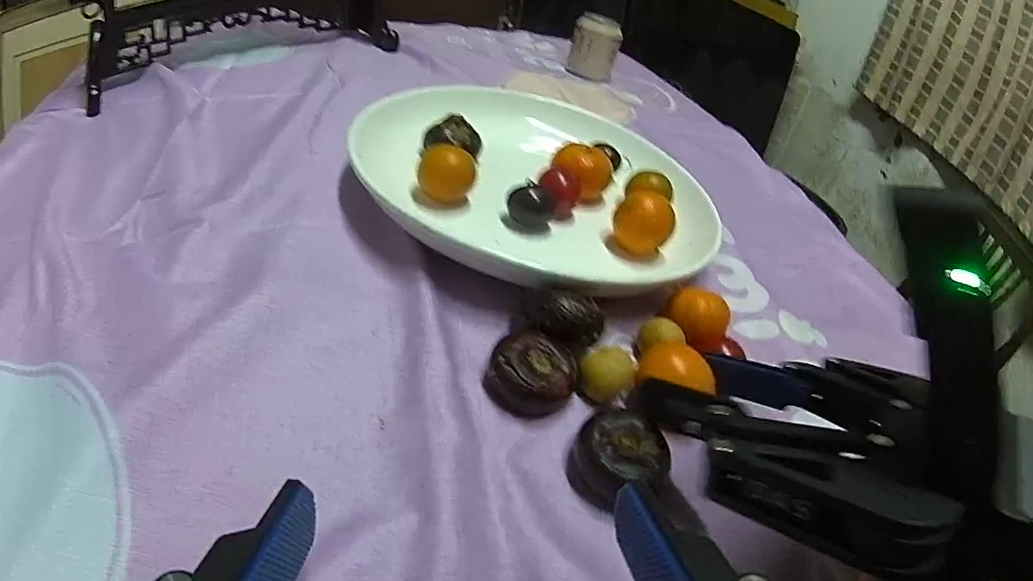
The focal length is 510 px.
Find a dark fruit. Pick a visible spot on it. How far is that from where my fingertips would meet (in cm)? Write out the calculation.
Where the fingertips would meet: at (461, 485), depth ≈ 13.1 cm
Dark fruit: at (533, 371), depth ≈ 21.0 cm
Ahead = object depth − fingertip depth = 21.0 − 13.1 = 7.9 cm
Right of the fingertips ≈ 3.0 cm
Down from the fingertips ≈ -2.7 cm
Straight-line distance = √(ahead² + right² + down²) = √(7.9² + 3.0² + (-2.7)²) = 8.9 cm
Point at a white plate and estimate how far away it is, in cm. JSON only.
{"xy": [519, 126], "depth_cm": 39.6}
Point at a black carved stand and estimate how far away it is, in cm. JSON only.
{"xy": [127, 38], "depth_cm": 39.2}
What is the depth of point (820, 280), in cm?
34.9
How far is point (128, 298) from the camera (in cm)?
21.5
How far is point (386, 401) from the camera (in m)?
0.205
